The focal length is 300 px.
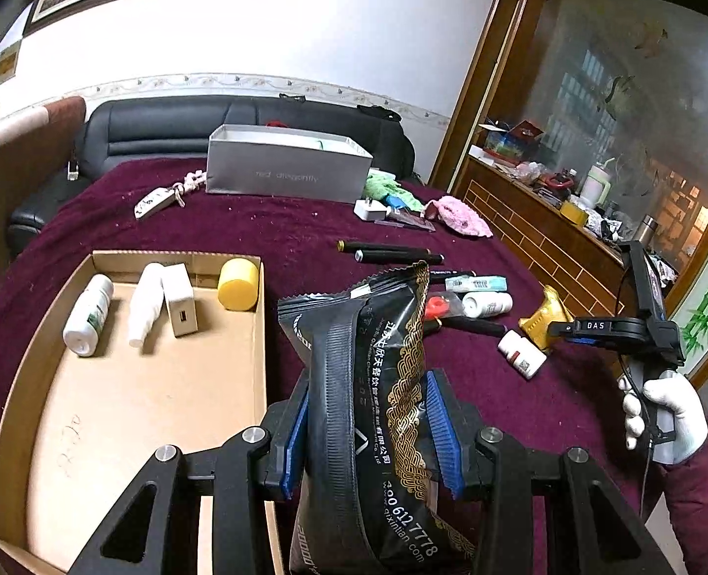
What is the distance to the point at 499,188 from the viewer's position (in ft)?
3.865

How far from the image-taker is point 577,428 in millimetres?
245

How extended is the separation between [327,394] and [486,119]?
5.141 ft

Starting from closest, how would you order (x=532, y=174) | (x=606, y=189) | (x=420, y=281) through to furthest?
(x=420, y=281) → (x=606, y=189) → (x=532, y=174)

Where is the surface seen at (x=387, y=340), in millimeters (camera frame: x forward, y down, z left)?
(105, 19, -12)

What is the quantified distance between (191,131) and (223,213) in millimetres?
1115

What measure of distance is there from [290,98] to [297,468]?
167.7 centimetres

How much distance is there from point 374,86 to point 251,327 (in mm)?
1734

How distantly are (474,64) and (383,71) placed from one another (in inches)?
21.02

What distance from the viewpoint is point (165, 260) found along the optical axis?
0.258 m

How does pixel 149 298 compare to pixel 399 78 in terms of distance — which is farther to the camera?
pixel 399 78

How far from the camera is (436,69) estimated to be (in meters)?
1.472

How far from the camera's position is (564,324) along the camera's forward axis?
0.929 feet

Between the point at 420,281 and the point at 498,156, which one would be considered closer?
the point at 420,281

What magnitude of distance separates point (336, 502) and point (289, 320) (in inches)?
2.98

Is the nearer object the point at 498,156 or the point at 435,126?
the point at 498,156

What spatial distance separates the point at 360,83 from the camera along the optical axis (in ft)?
4.764

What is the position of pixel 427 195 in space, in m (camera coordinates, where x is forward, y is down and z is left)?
(0.724, -0.235, -0.185)

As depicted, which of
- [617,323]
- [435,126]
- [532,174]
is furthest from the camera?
[435,126]

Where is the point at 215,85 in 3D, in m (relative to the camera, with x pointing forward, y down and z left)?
(1.226, -1.084, 0.751)

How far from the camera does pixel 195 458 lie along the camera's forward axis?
0.068m

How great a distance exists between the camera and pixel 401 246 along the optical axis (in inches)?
17.60

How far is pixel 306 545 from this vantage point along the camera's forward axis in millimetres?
65
